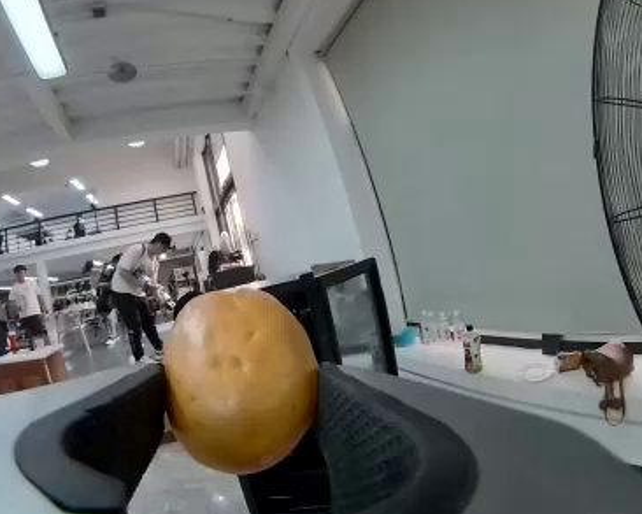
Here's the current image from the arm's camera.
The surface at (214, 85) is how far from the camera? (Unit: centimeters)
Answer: Its depth is about 226.3 centimeters.
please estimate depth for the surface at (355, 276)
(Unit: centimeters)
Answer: Looks like 93.5 centimeters.
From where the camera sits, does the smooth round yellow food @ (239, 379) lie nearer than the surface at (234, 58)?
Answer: yes
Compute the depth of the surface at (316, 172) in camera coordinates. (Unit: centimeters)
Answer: That's 208.3 centimeters.
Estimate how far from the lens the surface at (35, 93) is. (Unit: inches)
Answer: I'd say 38.9 inches.
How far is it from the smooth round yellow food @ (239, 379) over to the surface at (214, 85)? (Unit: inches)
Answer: They're about 119.0 inches apart.
